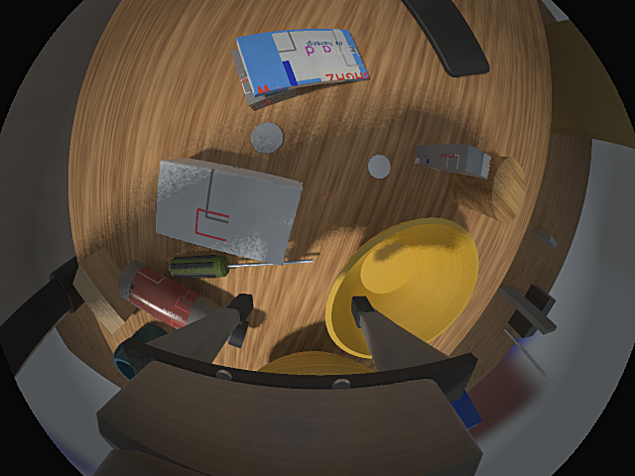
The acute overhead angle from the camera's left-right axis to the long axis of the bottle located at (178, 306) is 27 degrees.
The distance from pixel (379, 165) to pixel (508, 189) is 11.5 cm.
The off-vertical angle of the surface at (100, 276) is 0 degrees.
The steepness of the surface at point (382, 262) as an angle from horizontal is 0 degrees.
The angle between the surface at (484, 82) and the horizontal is 0 degrees.
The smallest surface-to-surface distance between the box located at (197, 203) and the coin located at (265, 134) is 1.5 cm.
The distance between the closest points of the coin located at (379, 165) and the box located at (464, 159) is 2.4 cm.
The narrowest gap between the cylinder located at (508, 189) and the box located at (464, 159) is 2.1 cm.
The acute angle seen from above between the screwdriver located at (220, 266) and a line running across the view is 3 degrees.
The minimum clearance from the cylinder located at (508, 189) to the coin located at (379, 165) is 6.8 cm.
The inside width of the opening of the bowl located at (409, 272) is 12.6 cm.
